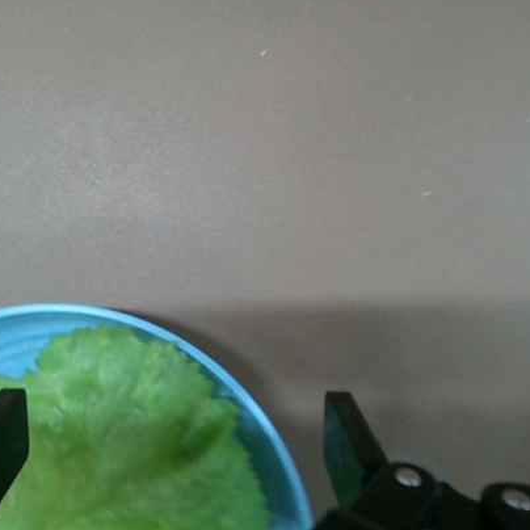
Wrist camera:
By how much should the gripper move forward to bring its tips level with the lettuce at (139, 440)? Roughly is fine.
0.02 metres.
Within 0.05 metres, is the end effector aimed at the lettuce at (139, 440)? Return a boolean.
True
